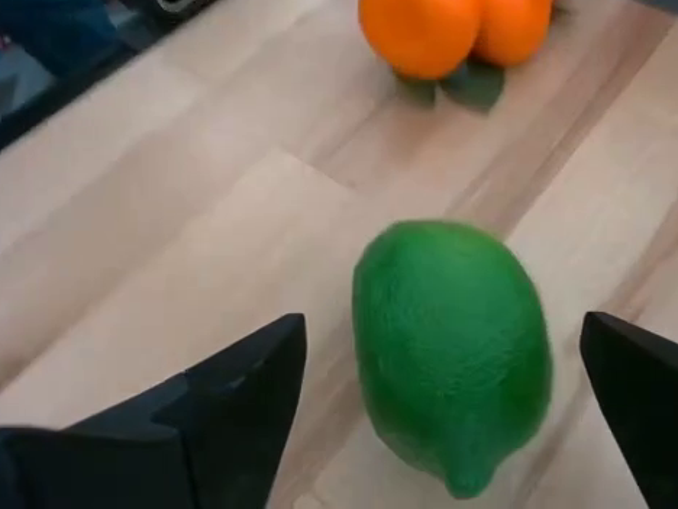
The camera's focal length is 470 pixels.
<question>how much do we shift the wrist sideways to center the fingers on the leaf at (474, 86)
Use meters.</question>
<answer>Right: 0.021 meters.</answer>
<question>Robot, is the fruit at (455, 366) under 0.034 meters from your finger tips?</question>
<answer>Yes.</answer>
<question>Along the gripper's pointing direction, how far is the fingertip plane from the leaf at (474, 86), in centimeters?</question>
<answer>10.6 centimeters.</answer>
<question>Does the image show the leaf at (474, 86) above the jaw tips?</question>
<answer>Yes.</answer>
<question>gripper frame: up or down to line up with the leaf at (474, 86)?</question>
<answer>Up.</answer>
